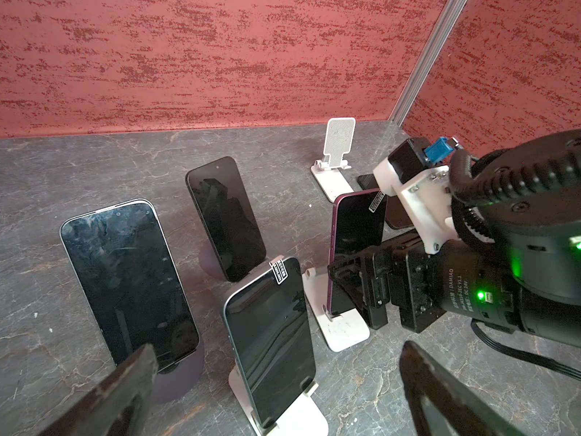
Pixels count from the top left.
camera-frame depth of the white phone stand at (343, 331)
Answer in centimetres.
34.1 cm.

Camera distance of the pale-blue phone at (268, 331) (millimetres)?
196 mm.

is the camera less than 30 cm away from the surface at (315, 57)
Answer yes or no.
No.

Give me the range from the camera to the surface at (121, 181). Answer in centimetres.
43.3 cm.

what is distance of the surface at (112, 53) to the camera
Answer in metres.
0.441 m.

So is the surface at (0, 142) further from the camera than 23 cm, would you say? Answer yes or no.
Yes.

